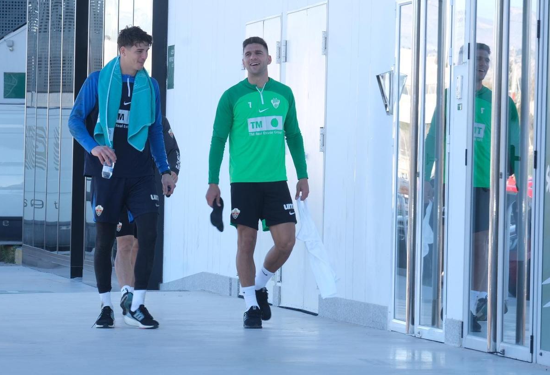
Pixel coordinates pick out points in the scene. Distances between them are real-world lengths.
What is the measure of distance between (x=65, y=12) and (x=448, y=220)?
14.0 m

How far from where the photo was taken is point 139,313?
38.1ft

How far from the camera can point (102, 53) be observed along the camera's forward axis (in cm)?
2145

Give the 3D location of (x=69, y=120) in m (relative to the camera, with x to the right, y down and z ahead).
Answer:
(-1.20, -0.39, 11.62)

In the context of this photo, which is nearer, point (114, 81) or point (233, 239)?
point (114, 81)

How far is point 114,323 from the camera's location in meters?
11.9

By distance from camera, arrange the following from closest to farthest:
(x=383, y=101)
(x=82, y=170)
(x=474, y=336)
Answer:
(x=474, y=336)
(x=383, y=101)
(x=82, y=170)

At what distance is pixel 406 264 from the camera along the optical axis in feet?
38.6

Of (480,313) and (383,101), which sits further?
(383,101)

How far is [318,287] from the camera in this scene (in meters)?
13.1

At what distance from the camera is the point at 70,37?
23624 millimetres

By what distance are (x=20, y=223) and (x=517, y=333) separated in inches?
888

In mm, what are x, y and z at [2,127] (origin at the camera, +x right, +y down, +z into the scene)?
(-4306, -946, 31562)

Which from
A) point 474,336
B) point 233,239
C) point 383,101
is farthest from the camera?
point 233,239

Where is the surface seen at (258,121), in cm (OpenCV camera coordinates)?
(-10, -40, 1213)

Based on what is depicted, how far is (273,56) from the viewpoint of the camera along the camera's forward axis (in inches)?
597

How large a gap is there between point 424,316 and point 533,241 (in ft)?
7.12

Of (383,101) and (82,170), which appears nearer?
(383,101)

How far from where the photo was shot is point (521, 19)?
9.86 m

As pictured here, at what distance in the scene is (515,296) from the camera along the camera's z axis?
32.3 feet

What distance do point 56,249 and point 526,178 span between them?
15452mm

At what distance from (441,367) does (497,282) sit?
107 centimetres

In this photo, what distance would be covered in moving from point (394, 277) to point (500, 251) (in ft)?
6.39
